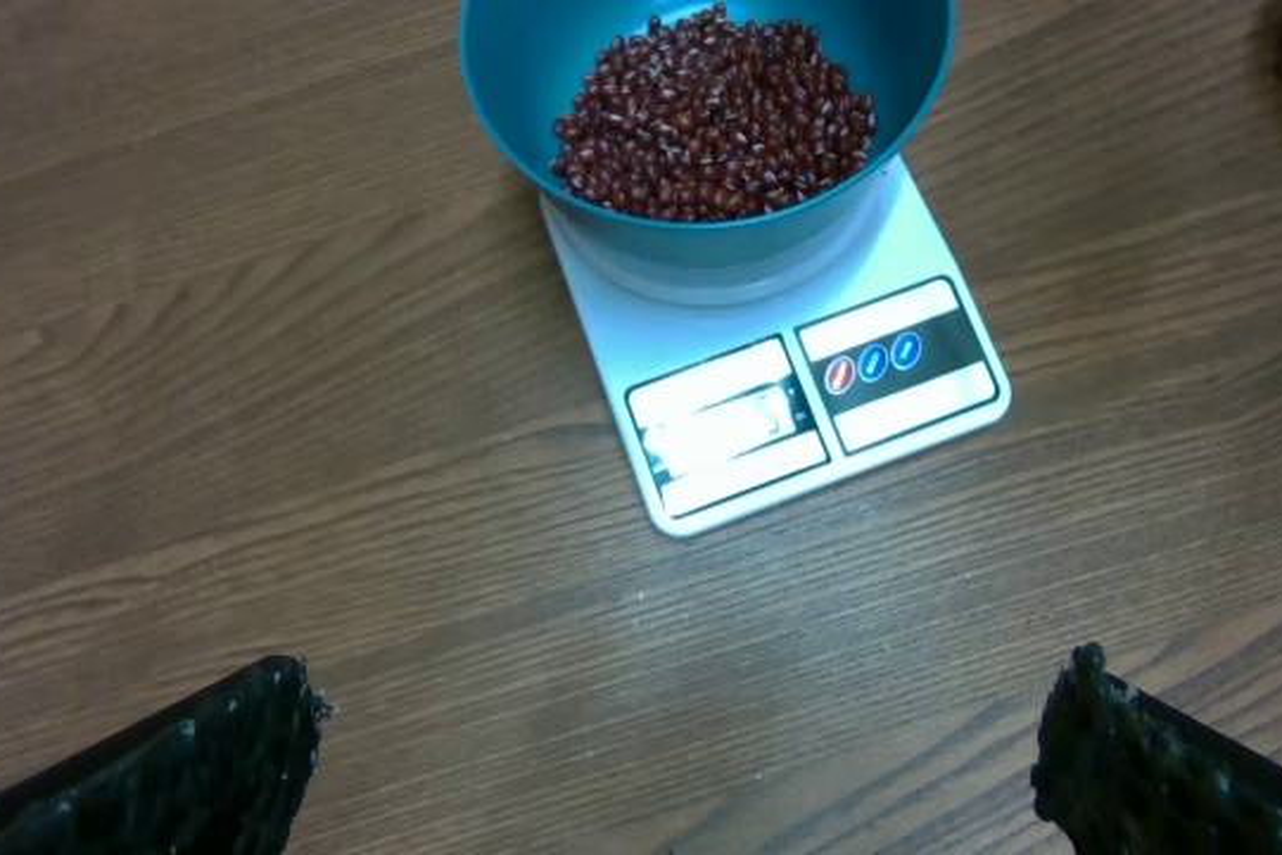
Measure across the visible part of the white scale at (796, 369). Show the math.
Real size ≈ 15.3 cm
Edge pixels: (599, 374), (951, 252)
Size in pixels = sqrt((951 - 599)^2 + (374 - 252)^2) = 373 px
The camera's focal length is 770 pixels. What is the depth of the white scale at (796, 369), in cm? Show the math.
Depth = focal length * real size / size in pixels = 770 * 15.3 / 373 = 31.6 cm
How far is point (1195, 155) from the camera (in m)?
0.348
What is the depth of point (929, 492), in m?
0.313
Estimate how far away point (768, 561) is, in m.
0.309
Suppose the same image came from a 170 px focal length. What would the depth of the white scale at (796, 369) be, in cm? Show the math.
Depth = focal length * real size / size in pixels = 170 * 15.3 / 373 = 7.0 cm
